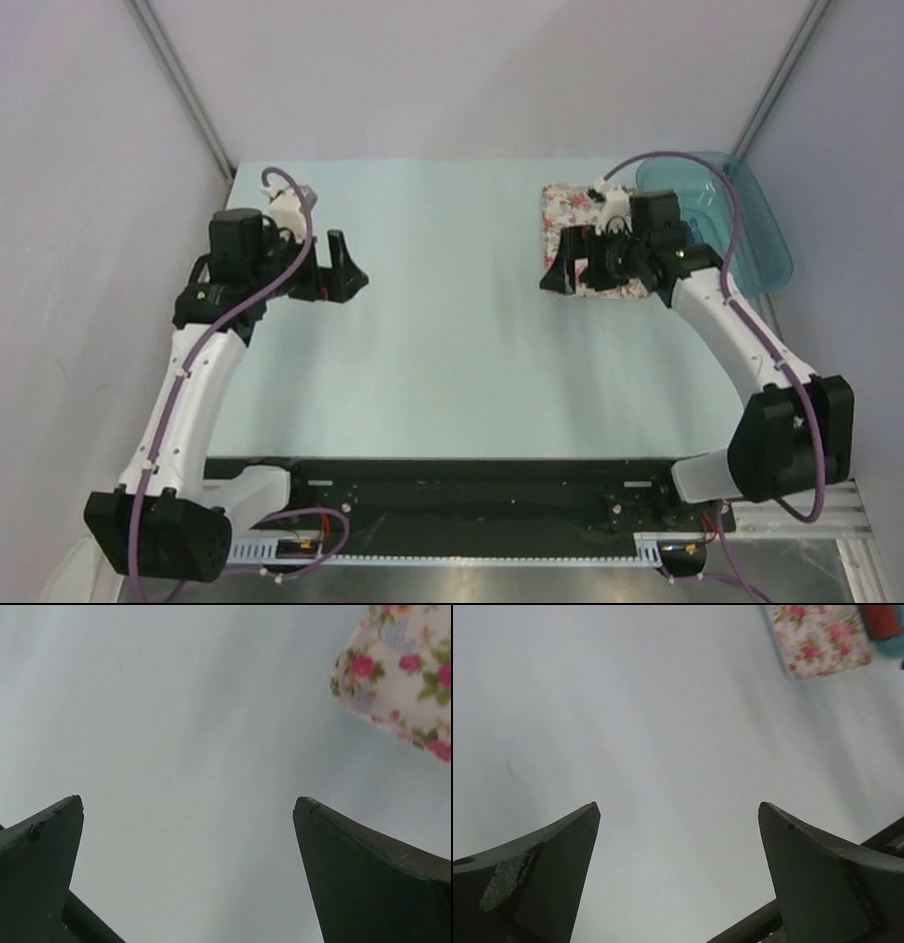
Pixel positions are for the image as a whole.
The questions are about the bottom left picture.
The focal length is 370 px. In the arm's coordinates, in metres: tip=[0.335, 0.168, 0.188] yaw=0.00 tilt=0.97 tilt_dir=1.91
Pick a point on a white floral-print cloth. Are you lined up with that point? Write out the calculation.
White floral-print cloth: pixel (430, 658)
Where the gripper would land if lowered straight down: (281, 782)
Gap right in the picture ≈ 0.105 m
Gap up in the picture ≈ 0.088 m
Picture right, in the arm's axes = (cos(yaw), sin(yaw)) = (cos(0.00), sin(0.00)) = (1.000, 0.000)
Picture up, in the arm's axes = (-sin(yaw), cos(yaw)) = (0.000, 1.000)
Move = gap right · picture right + gap up · picture up = 0.105 · (1.000, 0.000) + 0.088 · (0.000, 1.000) = (0.105, 0.088) m
Goal = tip + move = (0.335, 0.168) + (0.105, 0.088) = (0.440, 0.256) m
Length of the move = √(0.105² + 0.088²) = 0.137 m
Lined up (within 0.02 m)? 0.137 ≥ 0.02, so no
